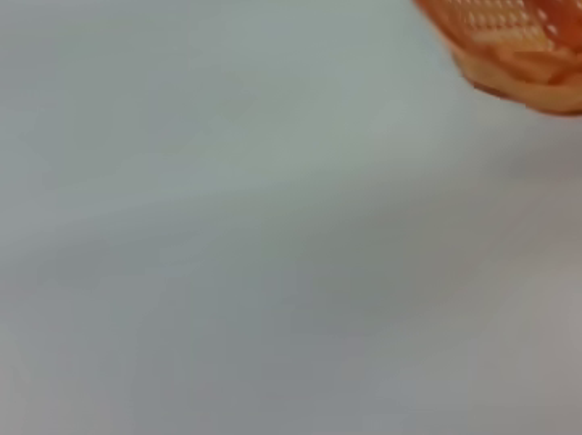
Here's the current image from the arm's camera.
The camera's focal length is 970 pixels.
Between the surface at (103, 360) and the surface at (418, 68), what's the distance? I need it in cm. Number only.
23.2
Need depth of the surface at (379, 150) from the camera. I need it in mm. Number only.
432
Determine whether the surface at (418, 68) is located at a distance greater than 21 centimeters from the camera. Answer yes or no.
Yes
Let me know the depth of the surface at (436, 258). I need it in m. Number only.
0.369
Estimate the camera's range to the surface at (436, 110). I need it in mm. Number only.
455
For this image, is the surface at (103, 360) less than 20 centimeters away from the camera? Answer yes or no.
No
